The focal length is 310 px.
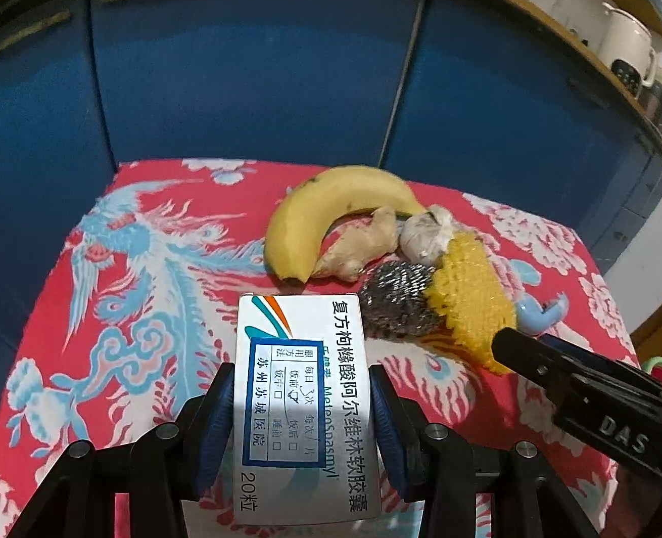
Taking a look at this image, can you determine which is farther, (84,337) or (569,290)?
(569,290)

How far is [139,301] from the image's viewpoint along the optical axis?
0.167 meters

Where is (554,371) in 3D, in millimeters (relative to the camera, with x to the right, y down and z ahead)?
(100, 43, 107)

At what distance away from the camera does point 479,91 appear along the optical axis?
14.30 inches

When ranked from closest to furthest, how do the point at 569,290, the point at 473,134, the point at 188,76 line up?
the point at 569,290, the point at 188,76, the point at 473,134

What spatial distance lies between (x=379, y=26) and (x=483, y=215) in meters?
0.249

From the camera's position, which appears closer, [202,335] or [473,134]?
[202,335]

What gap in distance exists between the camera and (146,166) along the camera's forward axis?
0.878ft

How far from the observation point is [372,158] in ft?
1.411

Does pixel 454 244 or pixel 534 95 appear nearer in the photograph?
pixel 454 244

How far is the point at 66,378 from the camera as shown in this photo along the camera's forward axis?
0.399 feet

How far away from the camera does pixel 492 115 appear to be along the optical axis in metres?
0.395

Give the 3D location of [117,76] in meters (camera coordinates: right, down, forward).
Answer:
(-0.240, -0.233, 0.249)

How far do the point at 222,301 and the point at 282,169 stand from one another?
0.521 ft

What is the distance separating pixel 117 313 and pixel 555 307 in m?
0.315

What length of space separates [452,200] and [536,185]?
0.384 meters

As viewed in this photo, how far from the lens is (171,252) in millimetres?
197

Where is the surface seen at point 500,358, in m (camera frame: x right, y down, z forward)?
(0.090, 0.045, 0.143)

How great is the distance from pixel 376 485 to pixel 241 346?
71mm

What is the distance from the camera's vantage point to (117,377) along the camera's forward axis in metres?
0.132

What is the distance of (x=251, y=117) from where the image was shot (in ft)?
1.133

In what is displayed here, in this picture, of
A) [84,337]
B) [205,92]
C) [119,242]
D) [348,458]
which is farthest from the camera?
[205,92]

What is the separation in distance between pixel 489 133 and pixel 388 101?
18.6cm
